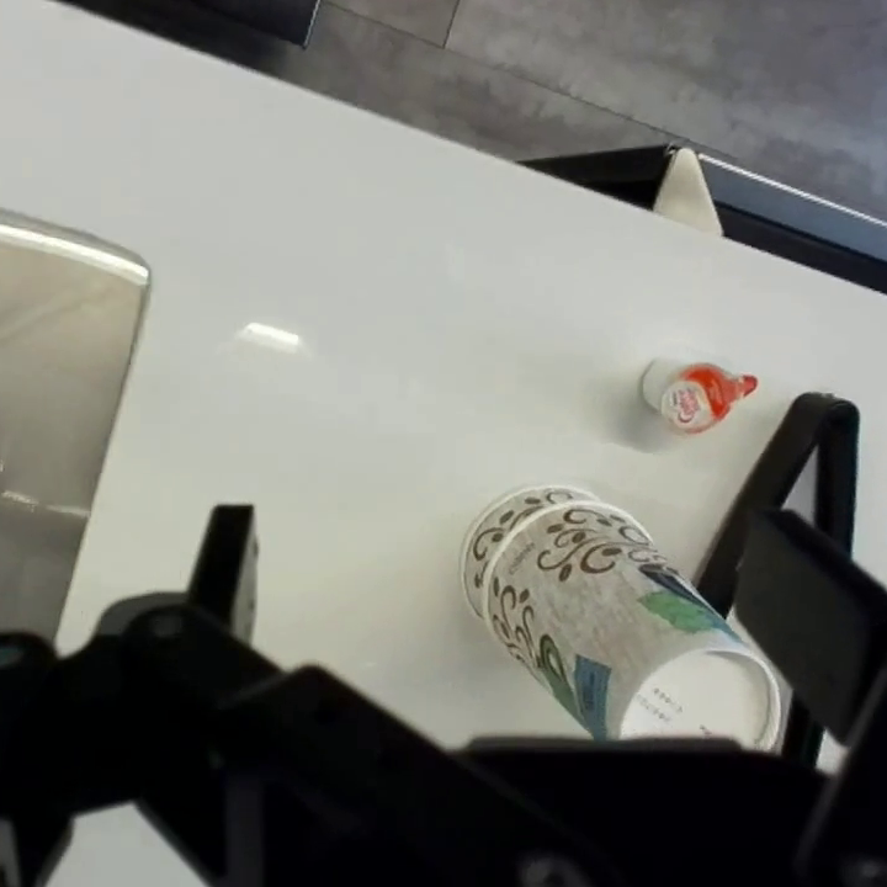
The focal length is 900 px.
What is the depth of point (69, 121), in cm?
37.2
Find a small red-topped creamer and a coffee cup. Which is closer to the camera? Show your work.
Small red-topped creamer: pixel (694, 396), depth ≈ 40.9 cm
Coffee cup: pixel (578, 590), depth ≈ 35.9 cm
Comparison: 35.9 < 40.9
Answer: coffee cup
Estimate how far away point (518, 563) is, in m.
0.398
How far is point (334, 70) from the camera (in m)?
1.185
